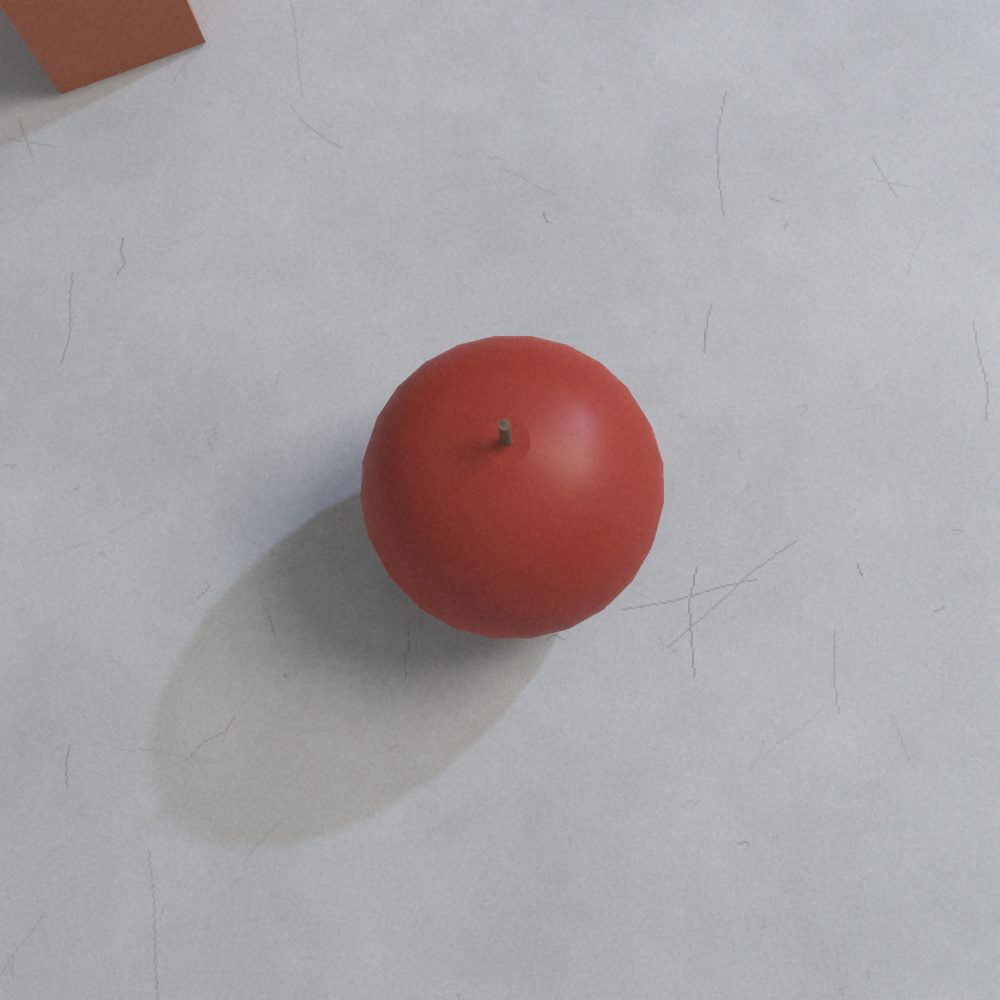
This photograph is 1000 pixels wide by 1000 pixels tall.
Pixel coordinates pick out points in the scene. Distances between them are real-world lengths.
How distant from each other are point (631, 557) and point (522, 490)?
0.104ft

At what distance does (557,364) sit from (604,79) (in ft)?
0.430

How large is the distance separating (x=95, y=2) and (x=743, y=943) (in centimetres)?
30.0

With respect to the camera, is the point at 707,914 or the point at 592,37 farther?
the point at 592,37

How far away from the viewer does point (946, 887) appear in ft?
0.857

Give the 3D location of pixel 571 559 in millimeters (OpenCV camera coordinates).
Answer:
(15, 12, 232)

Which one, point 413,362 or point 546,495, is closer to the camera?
point 546,495

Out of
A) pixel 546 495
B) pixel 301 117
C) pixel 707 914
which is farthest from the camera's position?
pixel 301 117

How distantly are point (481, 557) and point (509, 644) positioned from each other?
59 millimetres

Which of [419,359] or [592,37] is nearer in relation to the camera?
[419,359]

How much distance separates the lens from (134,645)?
287mm

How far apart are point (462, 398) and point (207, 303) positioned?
11.4 centimetres

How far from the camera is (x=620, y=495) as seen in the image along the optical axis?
0.767 ft

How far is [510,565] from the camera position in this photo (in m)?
0.230

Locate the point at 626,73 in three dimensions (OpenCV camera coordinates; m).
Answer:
(0.037, -0.126, 0.328)

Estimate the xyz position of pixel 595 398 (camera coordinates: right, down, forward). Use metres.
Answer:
(0.020, -0.022, 0.237)

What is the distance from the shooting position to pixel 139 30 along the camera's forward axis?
32.4 centimetres

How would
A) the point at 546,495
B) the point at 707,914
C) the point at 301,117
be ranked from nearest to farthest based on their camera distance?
the point at 546,495 < the point at 707,914 < the point at 301,117

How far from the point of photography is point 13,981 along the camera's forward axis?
0.871 ft

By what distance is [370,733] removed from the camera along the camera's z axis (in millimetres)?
278

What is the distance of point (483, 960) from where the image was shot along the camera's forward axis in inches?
10.30

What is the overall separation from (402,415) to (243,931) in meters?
0.131

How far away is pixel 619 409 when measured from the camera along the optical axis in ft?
0.788
